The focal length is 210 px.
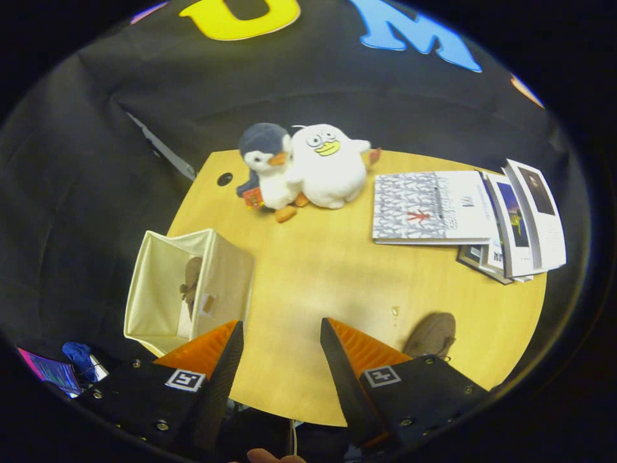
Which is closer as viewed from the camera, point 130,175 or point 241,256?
point 241,256

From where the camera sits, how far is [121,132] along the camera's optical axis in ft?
1.649

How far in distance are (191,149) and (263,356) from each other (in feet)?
2.958

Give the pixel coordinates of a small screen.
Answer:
(51, 372)

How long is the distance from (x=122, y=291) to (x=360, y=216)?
1033 mm

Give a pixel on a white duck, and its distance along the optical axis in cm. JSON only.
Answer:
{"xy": [329, 166], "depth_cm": 37.5}

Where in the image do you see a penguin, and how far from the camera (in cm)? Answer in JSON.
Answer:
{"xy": [266, 164], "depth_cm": 35.7}

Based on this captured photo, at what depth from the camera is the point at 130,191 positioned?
0.642 meters

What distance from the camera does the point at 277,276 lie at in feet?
1.420

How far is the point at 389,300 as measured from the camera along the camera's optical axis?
366 millimetres

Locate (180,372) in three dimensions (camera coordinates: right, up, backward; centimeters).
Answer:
(-5.3, -7.0, -5.8)

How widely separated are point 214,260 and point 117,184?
0.729m

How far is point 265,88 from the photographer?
458 millimetres

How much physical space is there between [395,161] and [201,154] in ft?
2.470

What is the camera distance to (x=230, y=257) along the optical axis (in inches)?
14.06

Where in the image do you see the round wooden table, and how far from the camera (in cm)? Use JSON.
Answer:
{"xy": [326, 276], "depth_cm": 41.3}

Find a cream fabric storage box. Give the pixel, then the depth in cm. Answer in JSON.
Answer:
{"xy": [156, 289], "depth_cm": 35.5}

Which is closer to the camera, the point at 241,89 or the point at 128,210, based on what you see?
the point at 241,89

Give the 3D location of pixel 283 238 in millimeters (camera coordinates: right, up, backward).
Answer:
(-57, -17, -470)

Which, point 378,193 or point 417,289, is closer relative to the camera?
point 417,289

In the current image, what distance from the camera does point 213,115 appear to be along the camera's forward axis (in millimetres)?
559

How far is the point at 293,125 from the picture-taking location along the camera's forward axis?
57.2 cm
